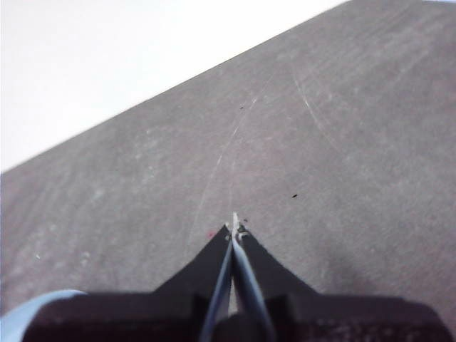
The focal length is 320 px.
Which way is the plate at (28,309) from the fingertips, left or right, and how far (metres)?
left: 0.190
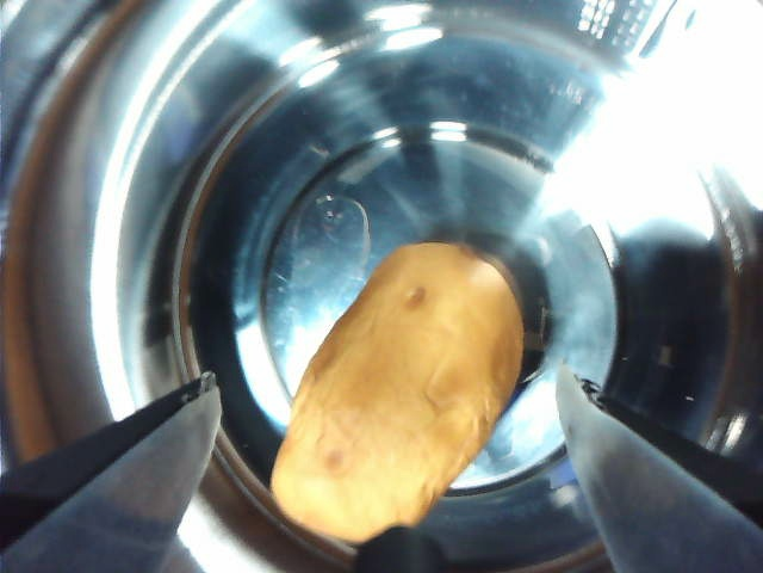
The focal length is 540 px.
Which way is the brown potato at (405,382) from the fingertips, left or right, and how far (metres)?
right: 0.004
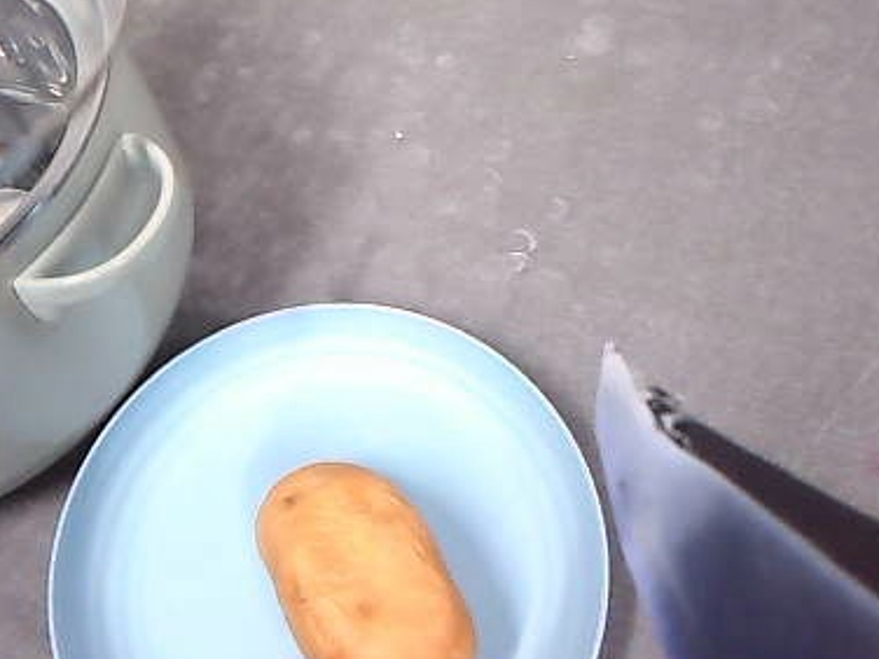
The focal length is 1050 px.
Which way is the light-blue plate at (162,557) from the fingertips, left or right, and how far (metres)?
left: 0.051
